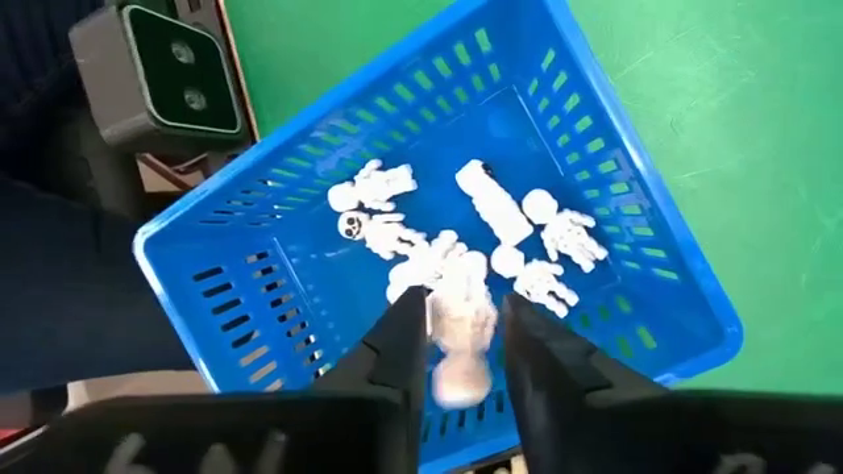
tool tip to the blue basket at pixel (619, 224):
7 cm
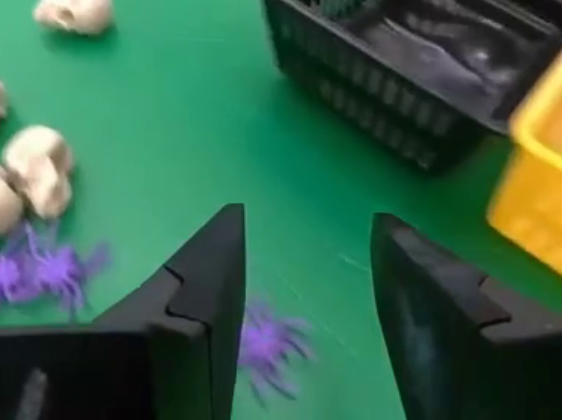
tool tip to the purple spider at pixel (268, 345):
6 cm
